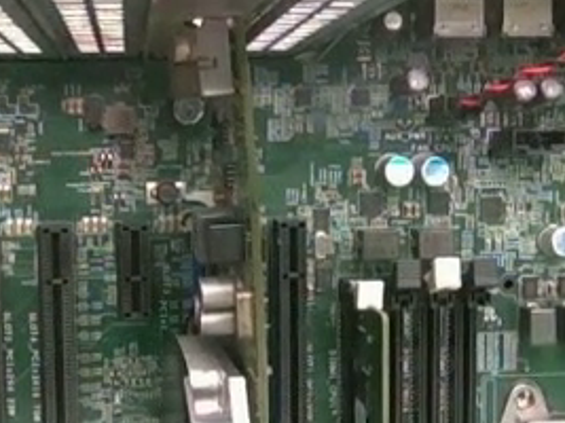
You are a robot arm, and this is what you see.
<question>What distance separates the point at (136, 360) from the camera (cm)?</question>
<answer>22.2 cm.</answer>
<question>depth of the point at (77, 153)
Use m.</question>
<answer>0.216 m.</answer>
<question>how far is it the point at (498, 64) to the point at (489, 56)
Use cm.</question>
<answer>0.3 cm.</answer>
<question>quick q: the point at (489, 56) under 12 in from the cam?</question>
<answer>Yes.</answer>
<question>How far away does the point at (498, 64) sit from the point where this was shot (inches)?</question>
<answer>9.2 in.</answer>
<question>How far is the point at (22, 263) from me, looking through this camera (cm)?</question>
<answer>21.5 cm.</answer>
